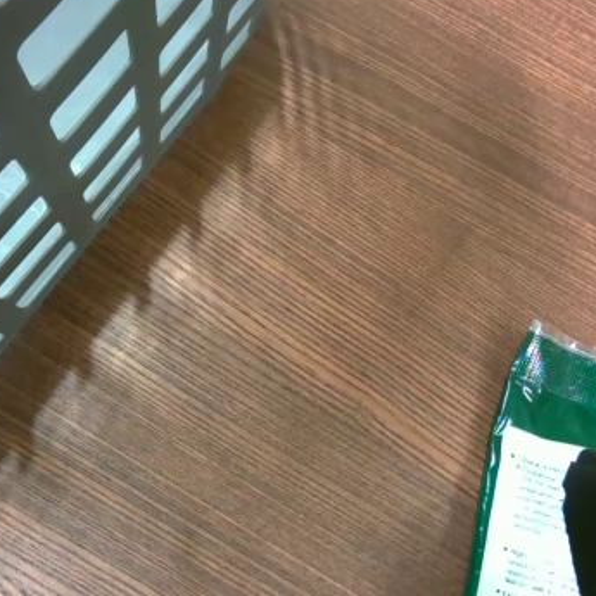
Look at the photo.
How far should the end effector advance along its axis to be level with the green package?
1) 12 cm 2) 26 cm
1) 12 cm
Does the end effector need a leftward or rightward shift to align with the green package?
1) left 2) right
2) right
